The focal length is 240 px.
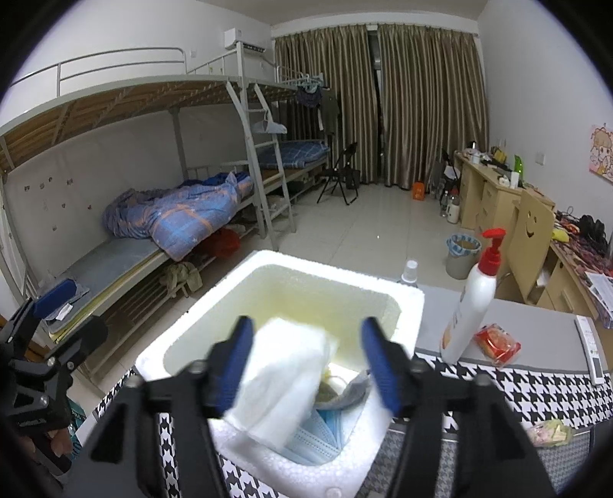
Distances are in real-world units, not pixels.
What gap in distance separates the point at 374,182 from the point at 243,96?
256.0cm

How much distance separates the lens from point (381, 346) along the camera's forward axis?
0.09 m

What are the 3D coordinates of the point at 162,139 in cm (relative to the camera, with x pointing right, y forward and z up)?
(-143.5, 178.9, 120.8)

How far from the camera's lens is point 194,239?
3.918ft

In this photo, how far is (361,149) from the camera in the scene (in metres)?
3.22

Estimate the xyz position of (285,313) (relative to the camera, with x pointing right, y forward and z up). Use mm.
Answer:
(-23, 254, -58)

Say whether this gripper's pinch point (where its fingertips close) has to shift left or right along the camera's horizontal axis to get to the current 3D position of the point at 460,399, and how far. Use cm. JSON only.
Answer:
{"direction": "right", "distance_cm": 4.9}

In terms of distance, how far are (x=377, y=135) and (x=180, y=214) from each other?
119.37 inches

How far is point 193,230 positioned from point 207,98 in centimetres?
164.7

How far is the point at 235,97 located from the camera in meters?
1.33

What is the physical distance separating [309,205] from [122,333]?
7.850 ft

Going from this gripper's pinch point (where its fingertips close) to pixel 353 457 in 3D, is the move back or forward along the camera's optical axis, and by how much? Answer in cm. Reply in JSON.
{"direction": "back", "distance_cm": 4.7}

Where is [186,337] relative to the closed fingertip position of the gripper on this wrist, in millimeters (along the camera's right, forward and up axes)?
(-94, 29, -23)

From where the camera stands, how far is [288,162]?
2793 mm

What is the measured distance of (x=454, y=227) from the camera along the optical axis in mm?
2131

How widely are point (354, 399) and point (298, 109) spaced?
397.4 centimetres

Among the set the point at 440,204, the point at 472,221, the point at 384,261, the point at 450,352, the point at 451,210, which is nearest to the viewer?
the point at 450,352

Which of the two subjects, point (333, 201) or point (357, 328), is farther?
point (333, 201)

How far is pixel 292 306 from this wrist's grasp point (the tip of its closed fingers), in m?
0.12

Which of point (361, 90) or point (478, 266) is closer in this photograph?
point (478, 266)

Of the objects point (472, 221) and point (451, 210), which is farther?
point (451, 210)

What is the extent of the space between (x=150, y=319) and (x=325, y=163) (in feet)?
10.39

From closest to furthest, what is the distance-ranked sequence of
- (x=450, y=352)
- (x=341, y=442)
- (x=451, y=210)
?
(x=341, y=442) < (x=450, y=352) < (x=451, y=210)

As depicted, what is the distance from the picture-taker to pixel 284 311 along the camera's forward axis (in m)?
0.25

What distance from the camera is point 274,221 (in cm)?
246.3

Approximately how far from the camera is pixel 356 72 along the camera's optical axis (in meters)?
2.58

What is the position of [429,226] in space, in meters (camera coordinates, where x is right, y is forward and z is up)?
(1.267, 2.171, 0.349)
